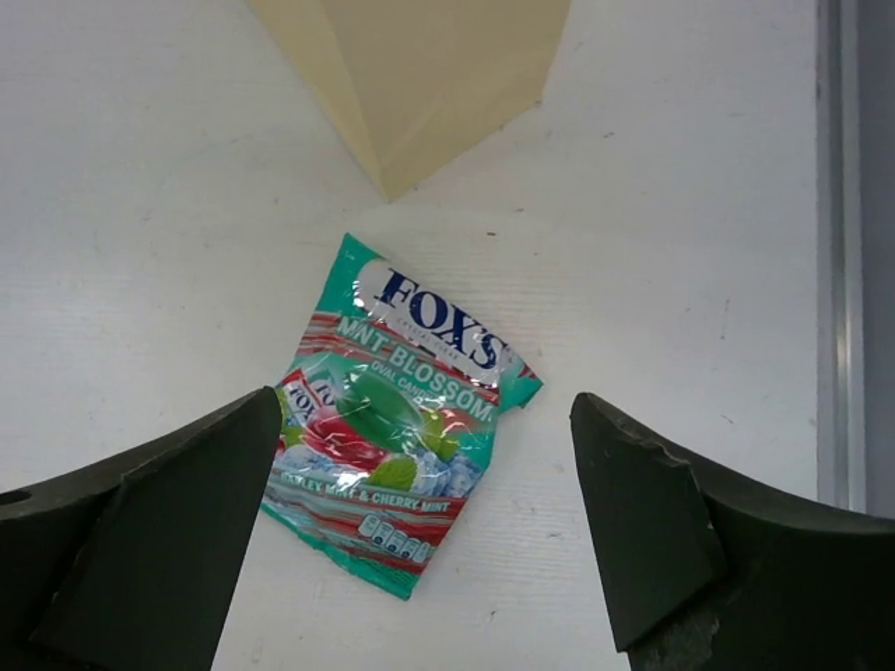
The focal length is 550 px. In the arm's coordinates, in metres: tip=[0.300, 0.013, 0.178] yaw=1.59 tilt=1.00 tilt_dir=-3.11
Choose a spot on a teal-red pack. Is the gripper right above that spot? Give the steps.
Teal-red pack: at (399, 413)
Going straight down, the gripper lands at: (437, 406)
Gap right in the image ≈ -0.020 m
Gap up in the image ≈ -0.004 m
Image right, in the arm's axes = (cos(yaw), sin(yaw)) = (cos(1.59), sin(1.59)) = (-0.019, 1.000)
Image up, in the arm's axes = (-sin(yaw), cos(yaw)) = (-1.000, -0.019)
Move = gap right × image right + gap up × image up = -0.020 × (-0.019, 1.000) + (-0.004) × (-1.000, -0.019) = (0.004, -0.020) m
Goal = tip + move = (0.300, 0.013) + (0.004, -0.020) = (0.304, -0.007) m
Distance to move = √(0.004² + (-0.020)²) = 0.02040 m
Lined up (within 0.02 m)? 0.02040 ≥ 0.02, so no
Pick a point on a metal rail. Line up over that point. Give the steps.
Metal rail: at (853, 252)
Going straight down, the gripper lands at: (437, 406)
Gap right in the image ≈ 0.241 m
Gap up in the image ≈ 0.091 m
Image right, in the arm's axes = (cos(yaw), sin(yaw)) = (cos(1.59), sin(1.59)) = (-0.019, 1.000)
Image up, in the arm's axes = (-sin(yaw), cos(yaw)) = (-1.000, -0.019)
Move = gap right × image right + gap up × image up = 0.241 × (-0.019, 1.000) + 0.091 × (-1.000, -0.019) = (-0.096, 0.239) m
Goal = tip + move = (0.300, 0.013) + (-0.096, 0.239) = (0.204, 0.252) m
Distance to move = √((-0.096)² + 0.239²) = 0.258 m
Lined up before the move (within 0.02 m)? 0.258 ≥ 0.02, so no
